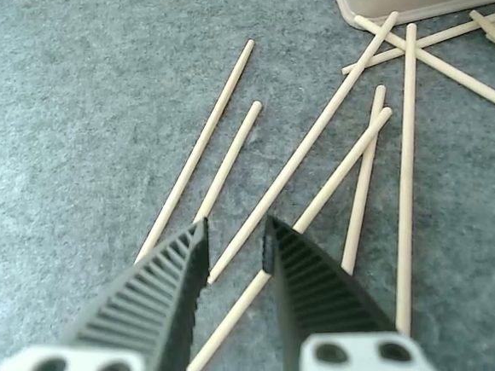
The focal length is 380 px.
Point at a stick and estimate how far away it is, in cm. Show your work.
Position in the image: (264, 202)
Opposite edges: (209, 282), (398, 13)
Apparent span = √((398 − 209)² + (282 − 13)²) = 329 px
Actual span ≈ 19.6 cm
Depth = focal length × actual span / apparent span = 380 × 19.6 / 329 = 22.6 cm
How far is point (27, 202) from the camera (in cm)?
23.6
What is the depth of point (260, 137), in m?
0.229
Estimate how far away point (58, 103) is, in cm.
26.9
